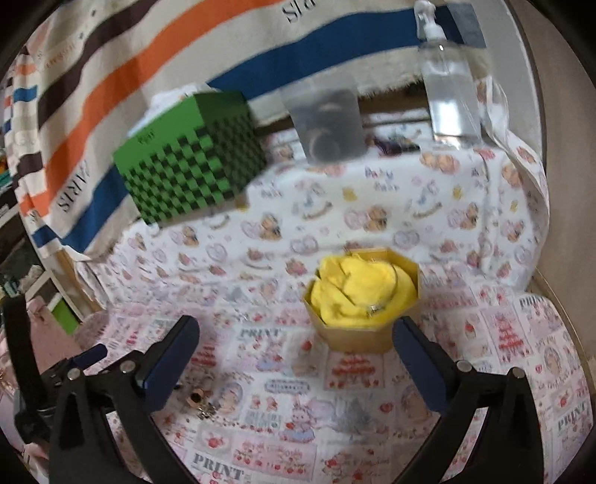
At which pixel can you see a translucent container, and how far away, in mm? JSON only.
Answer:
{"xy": [326, 123], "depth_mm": 224}

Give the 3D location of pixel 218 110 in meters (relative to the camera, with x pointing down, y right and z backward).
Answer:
(-0.166, -0.092, -0.220)

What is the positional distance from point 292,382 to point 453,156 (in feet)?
0.947

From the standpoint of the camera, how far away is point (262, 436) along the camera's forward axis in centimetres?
14.7

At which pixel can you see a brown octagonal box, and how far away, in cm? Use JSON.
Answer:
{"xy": [361, 298], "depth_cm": 24.1}

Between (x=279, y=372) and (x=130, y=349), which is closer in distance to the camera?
(x=279, y=372)

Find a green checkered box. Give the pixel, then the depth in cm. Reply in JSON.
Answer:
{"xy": [190, 160], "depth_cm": 22.5}

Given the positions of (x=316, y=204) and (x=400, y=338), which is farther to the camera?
(x=316, y=204)

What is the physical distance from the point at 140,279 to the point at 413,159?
1.800 feet

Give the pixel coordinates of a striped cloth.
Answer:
(112, 75)

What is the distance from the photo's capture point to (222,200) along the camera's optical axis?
0.253 m

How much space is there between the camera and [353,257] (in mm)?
268

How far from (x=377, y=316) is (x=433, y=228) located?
137 mm

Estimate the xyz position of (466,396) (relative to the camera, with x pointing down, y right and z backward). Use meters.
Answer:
(0.047, 0.054, -0.047)

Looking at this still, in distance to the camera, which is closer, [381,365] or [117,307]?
[381,365]

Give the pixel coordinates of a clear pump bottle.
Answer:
[449,86]

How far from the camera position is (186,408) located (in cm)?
18.0

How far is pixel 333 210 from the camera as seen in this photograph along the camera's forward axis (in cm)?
26.5

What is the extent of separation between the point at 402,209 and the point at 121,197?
451mm

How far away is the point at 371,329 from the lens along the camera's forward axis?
0.173 meters

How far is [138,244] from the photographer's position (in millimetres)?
357

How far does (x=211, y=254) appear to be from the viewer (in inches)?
13.04
